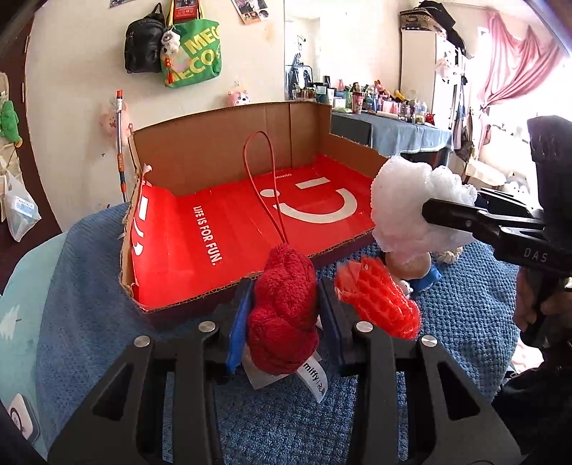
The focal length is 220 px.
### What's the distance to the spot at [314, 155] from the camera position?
The depth is 450 mm.

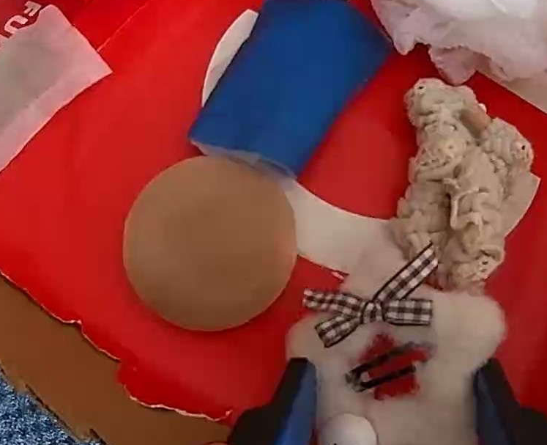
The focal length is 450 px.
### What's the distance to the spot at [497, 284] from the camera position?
The depth is 139 mm.

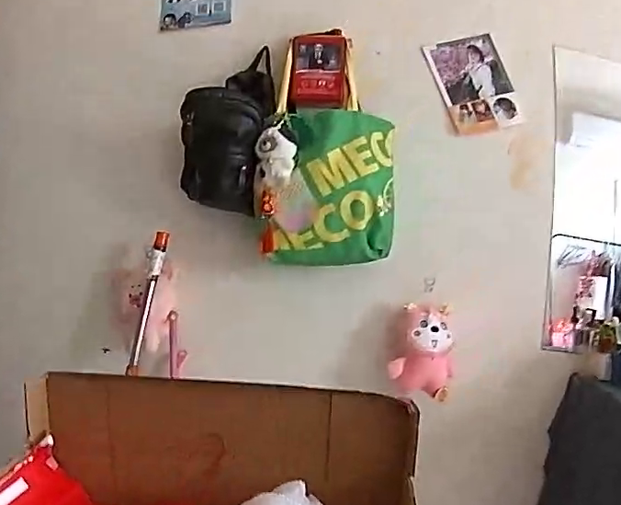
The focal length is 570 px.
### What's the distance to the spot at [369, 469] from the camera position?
The depth is 468 mm.

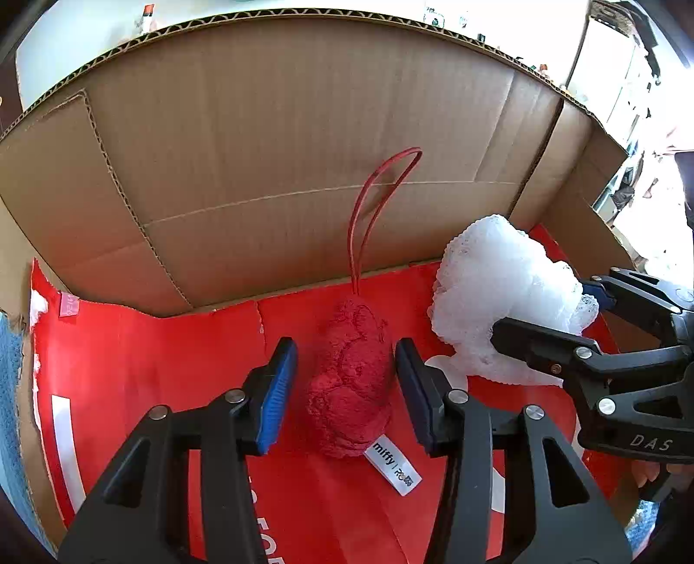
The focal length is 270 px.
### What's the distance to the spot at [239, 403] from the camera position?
The depth is 70 mm.

